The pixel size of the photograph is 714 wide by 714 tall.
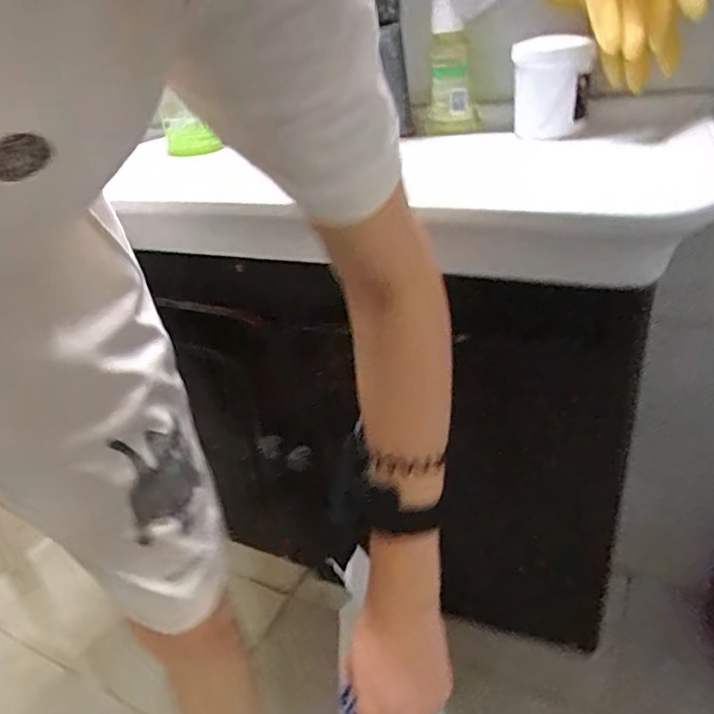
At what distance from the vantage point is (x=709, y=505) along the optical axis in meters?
0.907

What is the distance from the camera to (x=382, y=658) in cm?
40.7

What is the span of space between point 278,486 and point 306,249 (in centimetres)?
34.0

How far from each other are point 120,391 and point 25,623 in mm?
922

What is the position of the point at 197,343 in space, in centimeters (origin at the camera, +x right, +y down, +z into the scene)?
(-20.0, -1.7, 72.5)

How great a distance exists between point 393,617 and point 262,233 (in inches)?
13.84

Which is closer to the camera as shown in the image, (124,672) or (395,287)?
(395,287)

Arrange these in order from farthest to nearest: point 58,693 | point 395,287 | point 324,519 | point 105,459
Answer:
point 58,693 → point 324,519 → point 105,459 → point 395,287

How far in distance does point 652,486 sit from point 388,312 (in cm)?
85.0

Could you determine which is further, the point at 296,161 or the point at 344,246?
the point at 344,246

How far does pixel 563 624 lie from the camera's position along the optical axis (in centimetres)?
67.0

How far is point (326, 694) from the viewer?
109.0 cm

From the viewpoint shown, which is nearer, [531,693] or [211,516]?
[211,516]

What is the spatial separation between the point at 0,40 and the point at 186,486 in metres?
0.389

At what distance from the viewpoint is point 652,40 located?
2.006 ft

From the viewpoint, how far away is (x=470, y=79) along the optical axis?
755 millimetres

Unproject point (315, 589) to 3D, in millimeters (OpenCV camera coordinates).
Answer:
(-84, 470, 1173)

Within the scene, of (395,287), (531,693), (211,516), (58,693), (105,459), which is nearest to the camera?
(395,287)

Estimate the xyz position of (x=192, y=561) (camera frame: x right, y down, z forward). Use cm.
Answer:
(-16.2, 20.1, 57.0)

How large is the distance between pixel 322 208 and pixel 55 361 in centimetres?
27.8

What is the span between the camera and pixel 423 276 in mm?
338

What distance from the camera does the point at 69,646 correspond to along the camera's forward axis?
1117mm

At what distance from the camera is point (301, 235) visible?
0.527 meters
